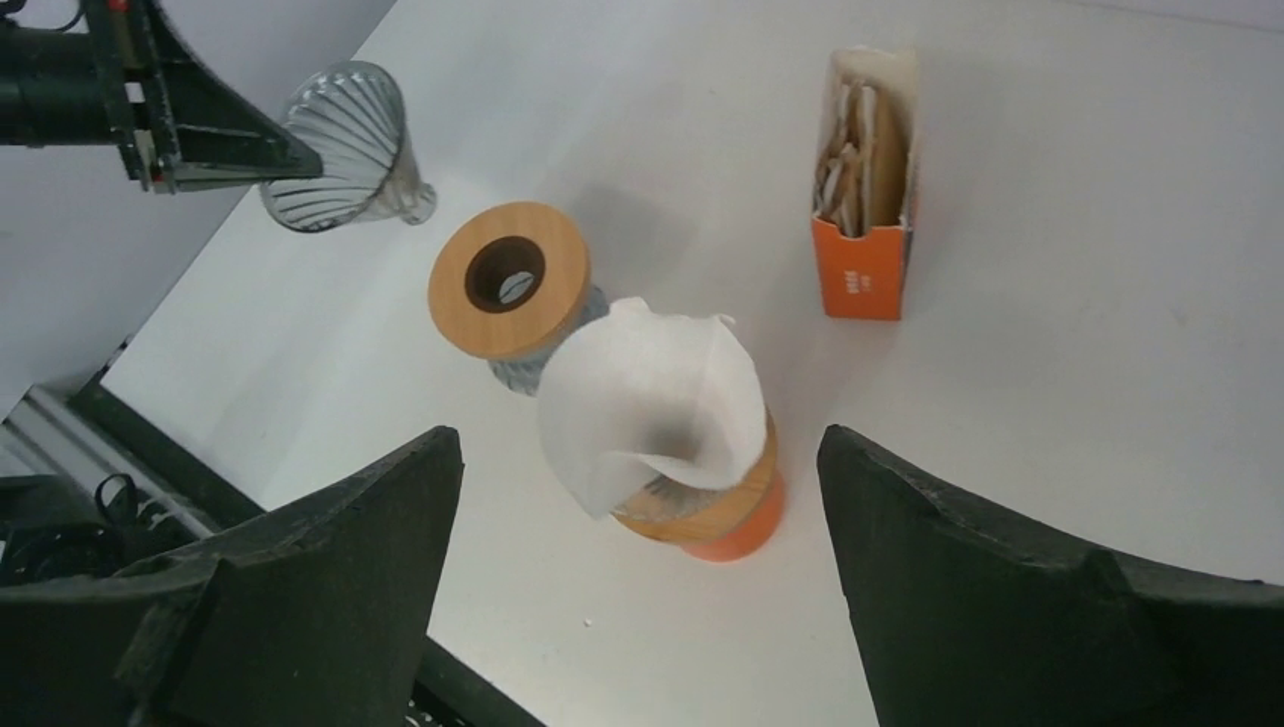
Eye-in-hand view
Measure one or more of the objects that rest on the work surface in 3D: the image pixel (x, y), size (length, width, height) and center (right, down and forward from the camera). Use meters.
orange and white box: [863, 209], [0.142, 0.062, 0.128], [0.156, -0.115, 0.454] m

